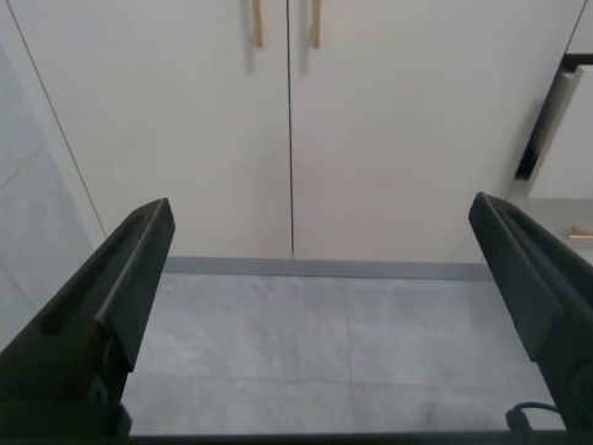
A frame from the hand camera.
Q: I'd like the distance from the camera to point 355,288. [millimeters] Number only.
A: 1019
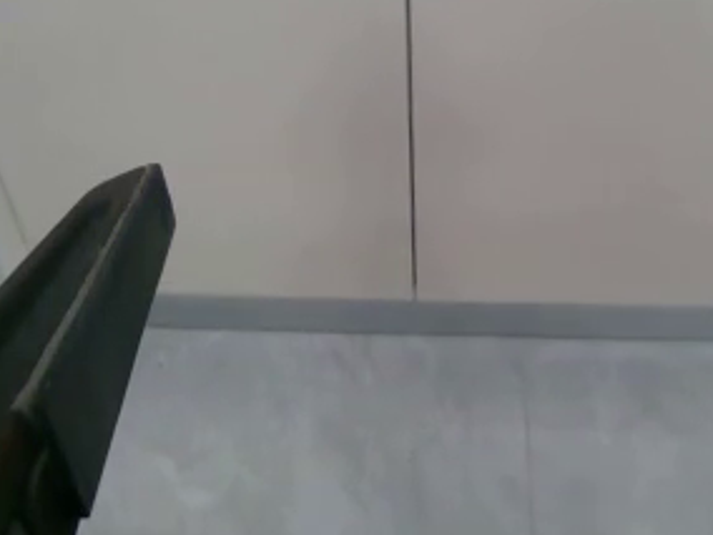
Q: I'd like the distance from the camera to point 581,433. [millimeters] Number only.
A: 914
